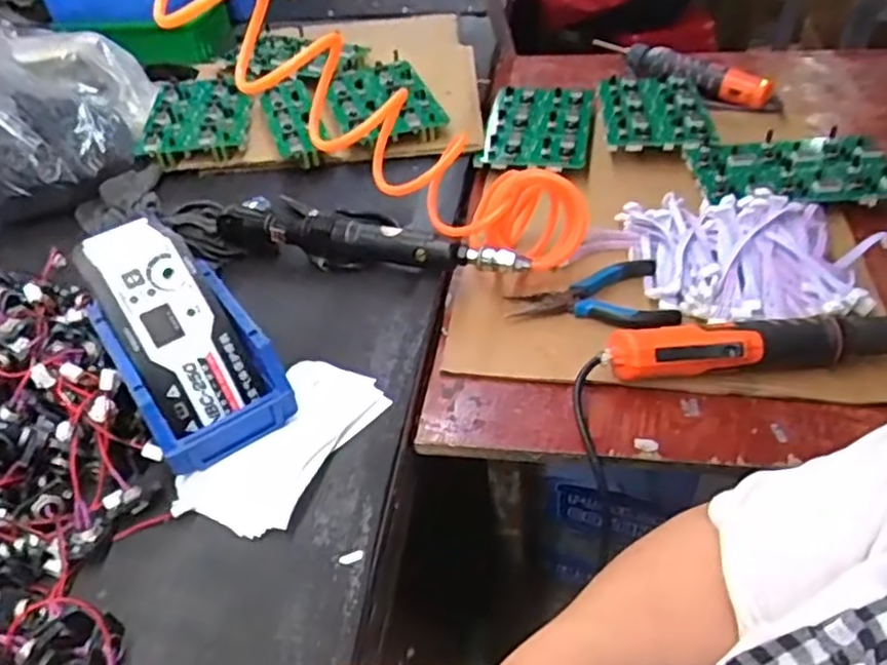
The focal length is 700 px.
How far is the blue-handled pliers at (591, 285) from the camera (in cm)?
66.9
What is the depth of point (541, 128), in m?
0.911
